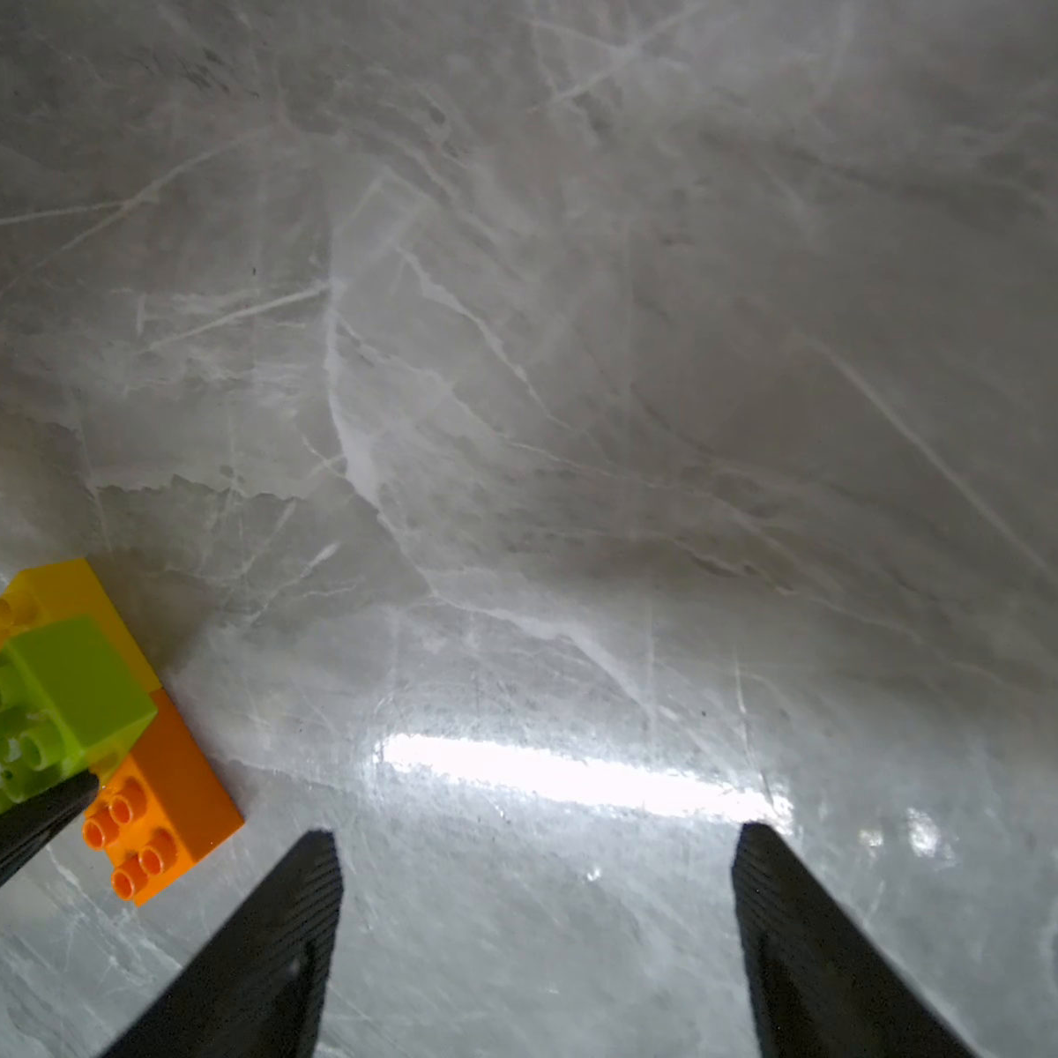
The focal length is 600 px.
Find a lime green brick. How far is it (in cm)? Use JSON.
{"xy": [63, 711], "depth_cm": 13.8}
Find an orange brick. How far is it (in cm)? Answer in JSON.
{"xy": [164, 813], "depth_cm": 16.9}
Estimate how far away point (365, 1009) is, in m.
0.180
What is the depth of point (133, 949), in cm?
21.4
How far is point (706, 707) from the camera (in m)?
0.133
